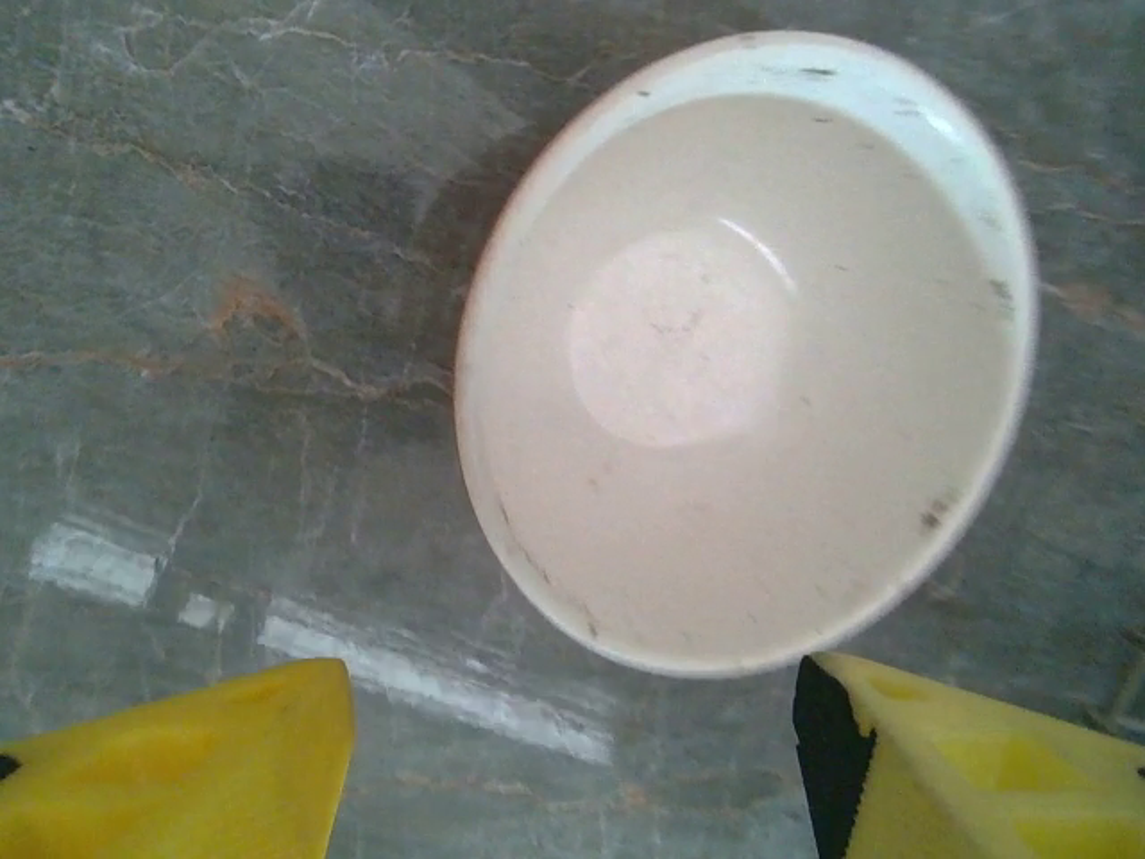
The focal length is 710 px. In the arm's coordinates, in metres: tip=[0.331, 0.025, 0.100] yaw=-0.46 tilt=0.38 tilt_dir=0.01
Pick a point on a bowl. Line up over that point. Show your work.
Bowl: pixel (745, 353)
Spot straight below the gripper: (513, 585)
Gap right in the image ≈ 0.069 m
Gap up in the image ≈ 0.029 m
Image right, in the arm's axes = (cos(yaw), sin(yaw)) = (cos(-0.46), sin(-0.46)) = (0.896, -0.444)
Image up, in the arm's axes = (-sin(yaw), cos(yaw)) = (0.444, 0.896)
Move = gap right · image right + gap up · image up = 0.069 · (0.896, -0.444) + 0.029 · (0.444, 0.896) = (0.075, -0.005) m
Goal = tip + move = (0.331, 0.025) + (0.075, -0.005) = (0.406, 0.020) m
Length of the move = √(0.075² + (-0.005)²) = 0.075 m
Lined up before the move (within 0.02 m)? 0.075 ≥ 0.02, so no
